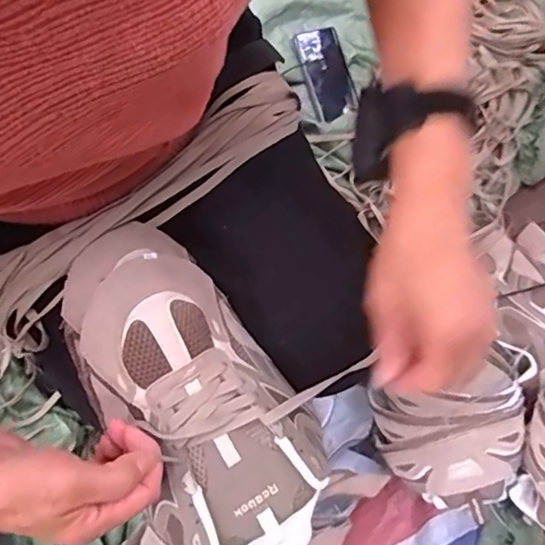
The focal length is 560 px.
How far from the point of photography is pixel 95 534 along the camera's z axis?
35.8 cm

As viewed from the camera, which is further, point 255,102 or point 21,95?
point 255,102

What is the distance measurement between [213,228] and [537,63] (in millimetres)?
677

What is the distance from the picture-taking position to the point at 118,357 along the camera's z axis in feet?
1.298

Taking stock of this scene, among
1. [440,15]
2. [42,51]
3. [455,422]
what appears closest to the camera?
[42,51]

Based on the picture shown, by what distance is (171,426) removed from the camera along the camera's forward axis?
1.315 ft

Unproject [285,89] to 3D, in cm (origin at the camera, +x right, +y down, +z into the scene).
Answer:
(1.2, -16.5, 48.6)

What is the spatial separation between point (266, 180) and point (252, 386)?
0.545 ft

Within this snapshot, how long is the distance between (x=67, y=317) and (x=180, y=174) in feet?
0.452

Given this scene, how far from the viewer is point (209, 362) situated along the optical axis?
411mm

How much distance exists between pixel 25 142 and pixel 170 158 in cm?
18.7

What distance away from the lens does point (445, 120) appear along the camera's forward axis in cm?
32.6

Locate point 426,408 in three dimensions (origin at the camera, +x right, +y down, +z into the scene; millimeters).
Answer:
(179, 155, 680)

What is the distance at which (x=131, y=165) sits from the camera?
1.363ft

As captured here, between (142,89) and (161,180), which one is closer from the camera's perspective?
(142,89)

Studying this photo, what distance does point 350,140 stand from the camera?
2.770 ft

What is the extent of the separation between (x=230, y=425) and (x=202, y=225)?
15.6 cm

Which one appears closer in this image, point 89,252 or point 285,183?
point 89,252

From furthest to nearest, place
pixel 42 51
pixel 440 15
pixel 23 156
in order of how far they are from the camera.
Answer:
pixel 440 15, pixel 23 156, pixel 42 51

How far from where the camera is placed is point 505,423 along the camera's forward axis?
668 mm

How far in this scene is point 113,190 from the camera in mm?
424

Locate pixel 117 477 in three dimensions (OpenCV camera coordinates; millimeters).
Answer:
(-95, 123, 356)

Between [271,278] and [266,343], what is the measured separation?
5.5 cm
